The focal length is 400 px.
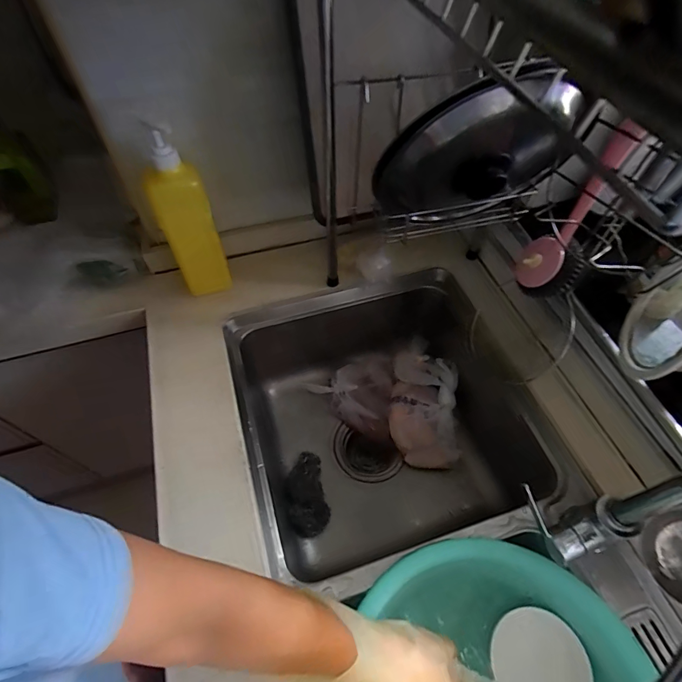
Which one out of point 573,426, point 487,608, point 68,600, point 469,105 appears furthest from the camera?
point 573,426

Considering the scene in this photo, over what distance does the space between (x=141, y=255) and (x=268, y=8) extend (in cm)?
39.7

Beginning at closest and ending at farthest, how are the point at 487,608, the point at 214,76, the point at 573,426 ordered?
1. the point at 487,608
2. the point at 573,426
3. the point at 214,76

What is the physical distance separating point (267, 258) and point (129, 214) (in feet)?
0.929

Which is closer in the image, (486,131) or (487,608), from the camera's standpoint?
(486,131)

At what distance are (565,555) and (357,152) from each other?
0.531m

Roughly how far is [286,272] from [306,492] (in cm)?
38.0

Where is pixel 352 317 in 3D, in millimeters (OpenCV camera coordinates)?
(21, -44, 746)

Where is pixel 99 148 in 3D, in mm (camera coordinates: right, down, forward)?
(-487, -388, 802)

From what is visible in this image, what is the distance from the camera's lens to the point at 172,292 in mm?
669

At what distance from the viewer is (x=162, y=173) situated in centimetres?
48.9

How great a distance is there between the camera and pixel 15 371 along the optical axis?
664 millimetres

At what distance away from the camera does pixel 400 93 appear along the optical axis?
0.457m

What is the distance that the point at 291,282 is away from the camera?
2.246 ft

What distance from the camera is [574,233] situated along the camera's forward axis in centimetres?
46.0

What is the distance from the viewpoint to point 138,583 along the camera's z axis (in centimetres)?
24.3

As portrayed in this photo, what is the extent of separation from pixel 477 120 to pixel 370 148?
154 millimetres

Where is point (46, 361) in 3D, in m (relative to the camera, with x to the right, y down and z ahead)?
(-0.500, 0.035, 0.674)

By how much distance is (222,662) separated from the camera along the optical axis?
288mm

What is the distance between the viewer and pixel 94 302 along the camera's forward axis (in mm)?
629

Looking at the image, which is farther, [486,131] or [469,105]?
[486,131]

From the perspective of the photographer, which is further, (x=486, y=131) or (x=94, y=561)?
(x=486, y=131)

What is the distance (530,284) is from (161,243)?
57.5cm
